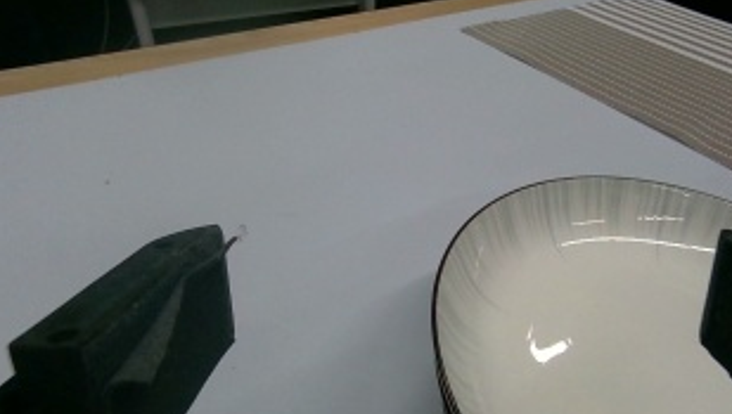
Is point (529, 251) at less than 50 cm from the camera?
yes
What's the z-distance of the plates near (576, 353) from the camera, in centimetres?
Close to 19.5 cm.
What depth would a depth sensor at the camera report for point (394, 147), in centimetres?
Around 32.9 cm.
Depth-wise, how much farther is point (664, 110) than point (574, 308), in centimetres?
Roughly 16.6 cm farther from the camera.
How far into the scene is point (316, 292), counting from the camera, in centimetres?
Close to 23.4 cm.
Can you tell me whether point (614, 221) or point (39, 20) is closer to the camera?
Going with point (614, 221).
For the log: distance between the plates near (576, 353) and point (316, 292), in centimetres?
My estimate is 11.4 cm.
